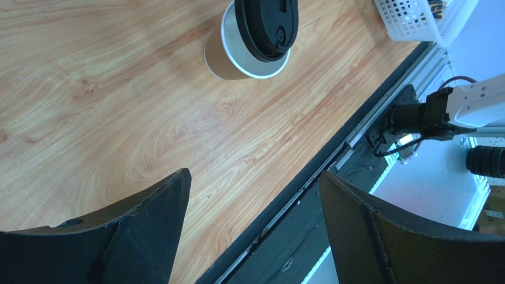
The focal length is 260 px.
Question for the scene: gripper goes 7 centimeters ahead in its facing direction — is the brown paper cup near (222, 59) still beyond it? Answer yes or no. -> yes
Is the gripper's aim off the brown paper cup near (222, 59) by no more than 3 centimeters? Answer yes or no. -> no
